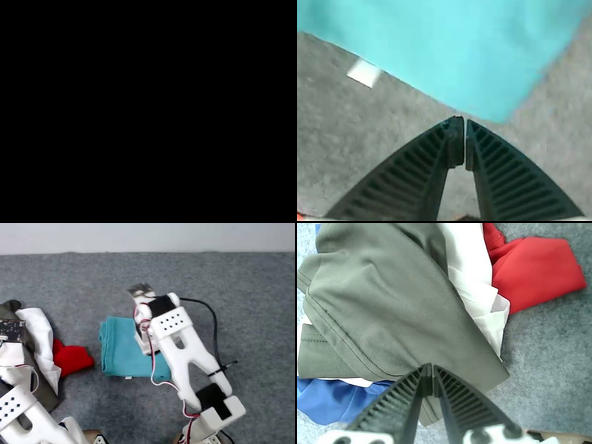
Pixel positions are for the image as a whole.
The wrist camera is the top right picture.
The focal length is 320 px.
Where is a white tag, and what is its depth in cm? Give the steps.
Pixel: (363, 73)
Opposite edges: (352, 66), (377, 78)
Span in pixels = sqrt((377 - 352)**2 + (78 - 66)**2) = 28 px
Physical span ~ 1.8 cm
Distance from the camera = focal length * physical span / span in pixels = 320 * 1.8 / 28 = 20.6 cm
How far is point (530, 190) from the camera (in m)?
0.093
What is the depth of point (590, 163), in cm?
24.4
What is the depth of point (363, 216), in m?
0.080
